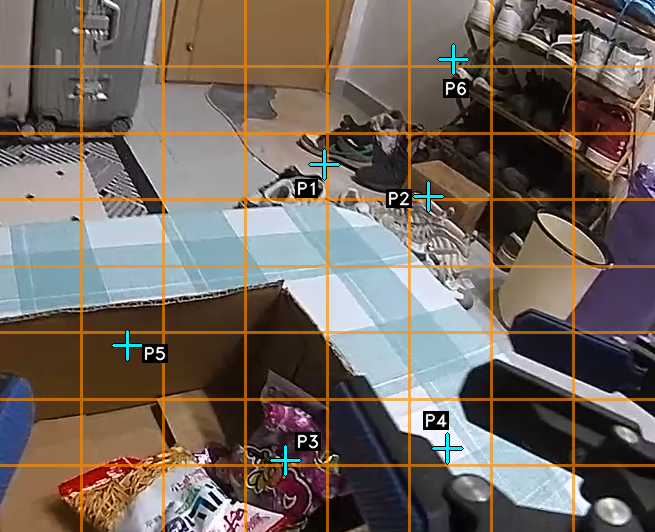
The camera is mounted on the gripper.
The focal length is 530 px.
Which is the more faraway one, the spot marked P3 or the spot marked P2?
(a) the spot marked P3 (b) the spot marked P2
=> (b)
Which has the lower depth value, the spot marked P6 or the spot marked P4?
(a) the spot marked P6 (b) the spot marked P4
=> (b)
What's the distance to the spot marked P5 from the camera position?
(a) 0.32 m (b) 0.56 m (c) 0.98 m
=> (a)
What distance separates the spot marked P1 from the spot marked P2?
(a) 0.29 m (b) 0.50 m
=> (b)
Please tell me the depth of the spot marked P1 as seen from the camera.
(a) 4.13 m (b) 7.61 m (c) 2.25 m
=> (c)
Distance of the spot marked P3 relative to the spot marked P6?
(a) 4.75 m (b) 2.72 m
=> (b)
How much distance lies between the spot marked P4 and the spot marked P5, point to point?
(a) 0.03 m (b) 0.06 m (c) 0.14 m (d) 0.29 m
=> (d)
